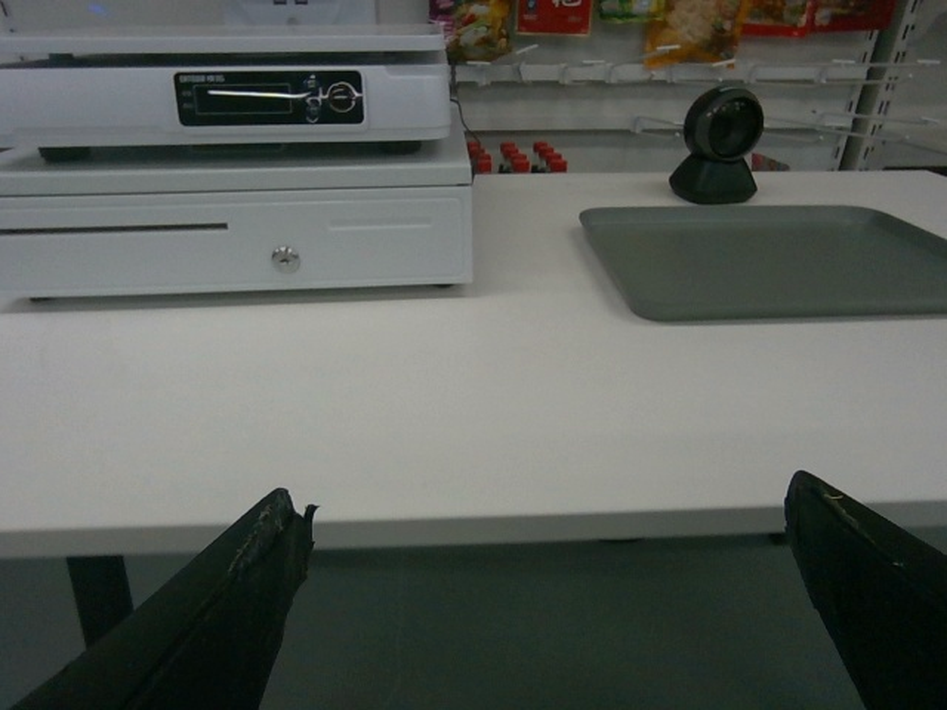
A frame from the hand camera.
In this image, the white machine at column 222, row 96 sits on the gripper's left.
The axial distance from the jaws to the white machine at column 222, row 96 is 0.400m.
